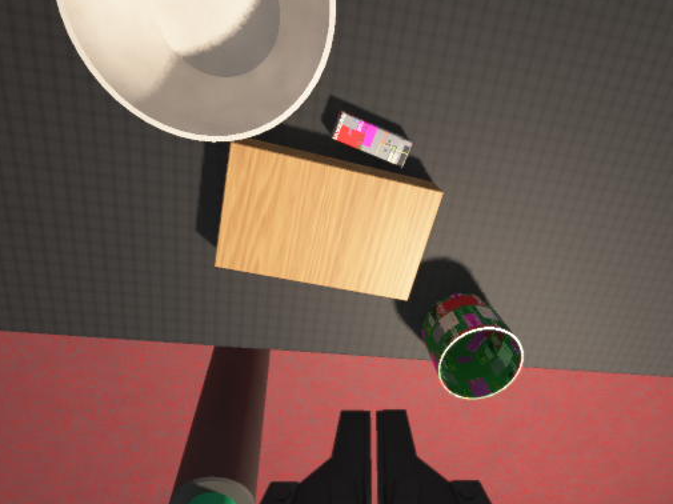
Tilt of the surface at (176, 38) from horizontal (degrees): 0
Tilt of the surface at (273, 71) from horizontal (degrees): 57
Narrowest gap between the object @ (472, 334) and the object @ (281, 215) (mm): 40
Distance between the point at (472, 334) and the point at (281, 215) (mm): 223
